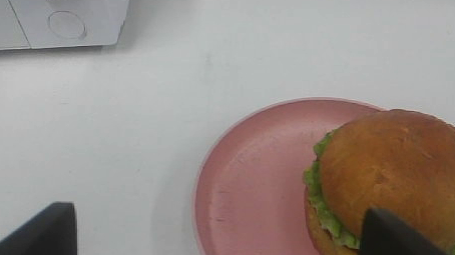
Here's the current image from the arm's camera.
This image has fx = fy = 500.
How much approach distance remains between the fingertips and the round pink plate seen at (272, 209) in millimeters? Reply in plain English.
I'd say 220 mm.
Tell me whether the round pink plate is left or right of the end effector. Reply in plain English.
Going by the photo, right.
